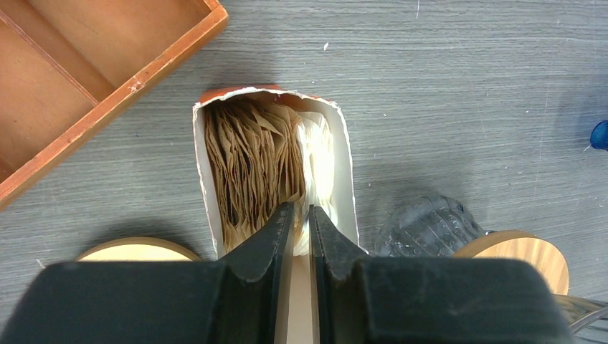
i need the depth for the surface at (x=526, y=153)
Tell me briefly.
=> Looking through the camera, the surface at (x=526, y=153) is about 317 millimeters away.
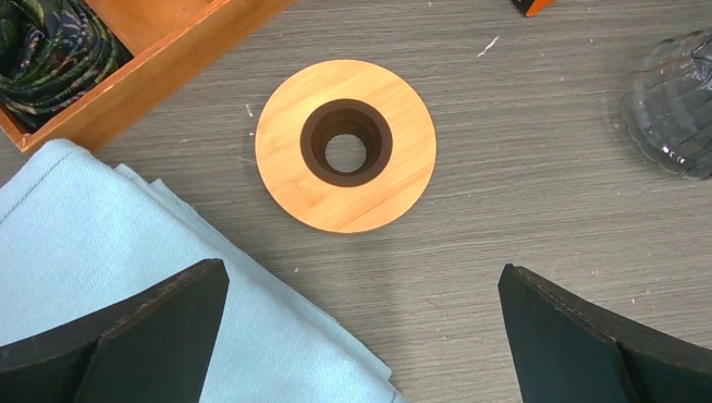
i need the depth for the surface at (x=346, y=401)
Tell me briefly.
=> Looking through the camera, the surface at (x=346, y=401) is about 256 millimeters away.
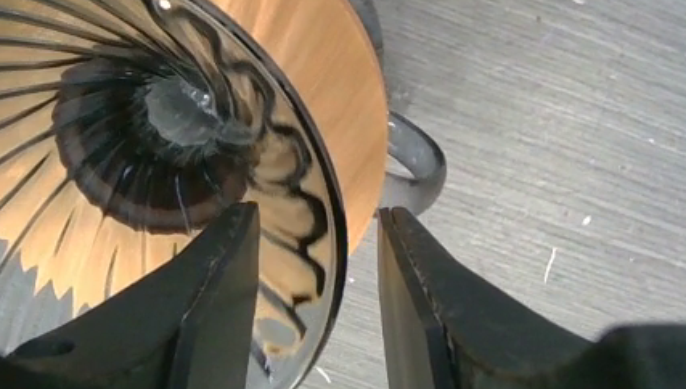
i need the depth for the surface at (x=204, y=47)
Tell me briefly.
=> Looking through the camera, the surface at (x=204, y=47) is about 150 millimeters away.
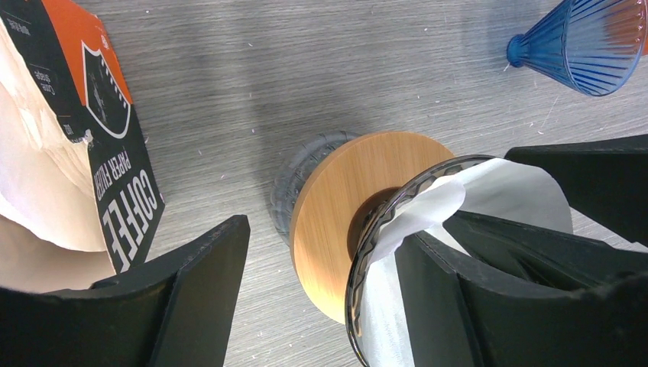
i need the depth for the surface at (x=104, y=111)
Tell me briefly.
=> Looking through the camera, the surface at (x=104, y=111) is about 170 millimeters away.
